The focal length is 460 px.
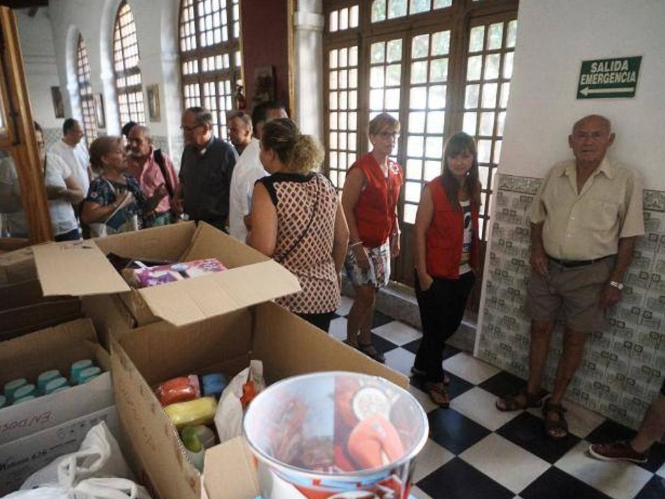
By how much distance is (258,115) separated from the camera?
3.19 metres

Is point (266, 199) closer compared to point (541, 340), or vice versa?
point (266, 199)

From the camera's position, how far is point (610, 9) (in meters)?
2.06

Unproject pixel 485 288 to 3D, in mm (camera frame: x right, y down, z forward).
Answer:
(879, 227, 2738)

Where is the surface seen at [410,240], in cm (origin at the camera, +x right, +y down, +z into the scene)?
(56, -6, 344)

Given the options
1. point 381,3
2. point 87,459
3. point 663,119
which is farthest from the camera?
point 381,3

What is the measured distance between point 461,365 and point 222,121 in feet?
13.5

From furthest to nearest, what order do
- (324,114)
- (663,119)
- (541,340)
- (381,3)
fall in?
(324,114)
(381,3)
(541,340)
(663,119)

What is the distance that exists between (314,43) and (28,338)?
3.21 metres

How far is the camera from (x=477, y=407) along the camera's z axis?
95.9 inches

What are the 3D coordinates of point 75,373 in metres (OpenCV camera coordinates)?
(-0.80, 0.39, 1.35)

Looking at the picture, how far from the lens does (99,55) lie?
7.46 meters

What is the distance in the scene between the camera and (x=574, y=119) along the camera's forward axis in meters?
2.25

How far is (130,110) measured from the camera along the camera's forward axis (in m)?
7.45

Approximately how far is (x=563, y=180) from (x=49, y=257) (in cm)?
212

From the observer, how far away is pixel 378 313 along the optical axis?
139 inches

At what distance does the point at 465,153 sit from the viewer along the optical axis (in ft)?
7.11

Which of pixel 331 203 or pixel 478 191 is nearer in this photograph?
pixel 331 203

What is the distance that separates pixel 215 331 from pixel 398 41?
8.55 feet

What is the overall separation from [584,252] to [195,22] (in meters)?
5.17

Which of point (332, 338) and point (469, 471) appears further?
point (469, 471)

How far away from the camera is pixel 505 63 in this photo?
2.70 m

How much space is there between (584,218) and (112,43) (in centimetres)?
792
